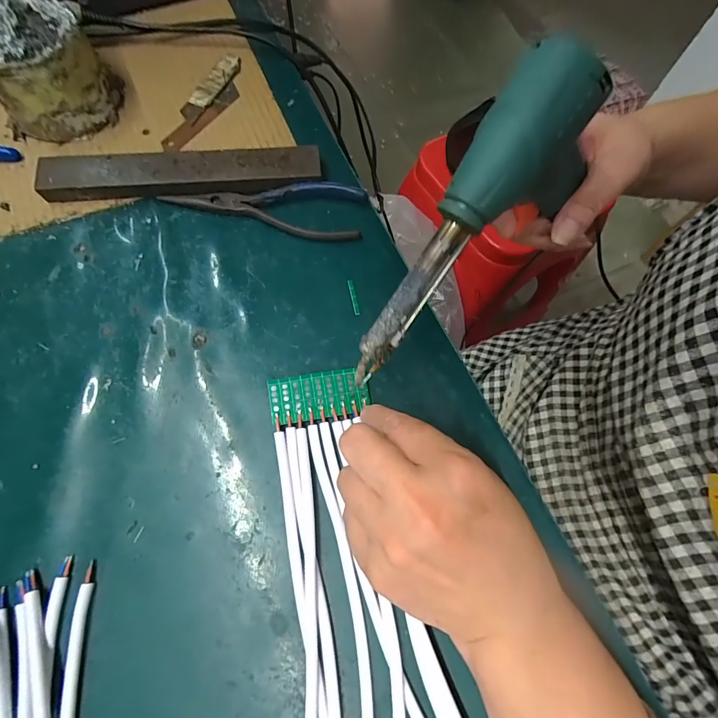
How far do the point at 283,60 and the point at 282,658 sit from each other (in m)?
0.463

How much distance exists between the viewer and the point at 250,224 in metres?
0.302

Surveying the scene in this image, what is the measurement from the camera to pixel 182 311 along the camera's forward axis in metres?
0.274

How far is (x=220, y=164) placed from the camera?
0.300 meters

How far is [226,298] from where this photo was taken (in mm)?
280

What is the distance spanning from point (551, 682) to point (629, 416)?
0.137 m

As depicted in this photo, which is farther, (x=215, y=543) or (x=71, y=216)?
(x=71, y=216)

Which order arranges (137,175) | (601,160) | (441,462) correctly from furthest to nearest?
1. (137,175)
2. (601,160)
3. (441,462)

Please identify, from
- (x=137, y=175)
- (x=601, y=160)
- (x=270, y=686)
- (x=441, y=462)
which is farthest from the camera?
(x=137, y=175)

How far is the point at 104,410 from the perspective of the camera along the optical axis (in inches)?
9.82

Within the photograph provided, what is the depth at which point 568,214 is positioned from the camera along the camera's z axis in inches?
9.29

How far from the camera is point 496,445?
248 millimetres

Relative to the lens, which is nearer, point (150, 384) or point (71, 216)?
point (150, 384)

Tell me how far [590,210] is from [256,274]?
0.730 feet

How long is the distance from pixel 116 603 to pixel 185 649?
46 mm

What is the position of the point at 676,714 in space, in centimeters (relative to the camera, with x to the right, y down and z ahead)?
(19.4, 21.7, 23.8)

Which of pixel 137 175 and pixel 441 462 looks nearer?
pixel 441 462

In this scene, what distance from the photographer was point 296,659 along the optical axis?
8.12 inches

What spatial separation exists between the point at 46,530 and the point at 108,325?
131 mm

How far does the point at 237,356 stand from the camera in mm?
265

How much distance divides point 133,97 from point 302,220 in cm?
19.7

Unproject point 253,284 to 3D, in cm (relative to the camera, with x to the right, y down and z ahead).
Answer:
(-7.7, -5.5, 28.5)

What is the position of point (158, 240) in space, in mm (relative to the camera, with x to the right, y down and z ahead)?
(-151, -89, 294)
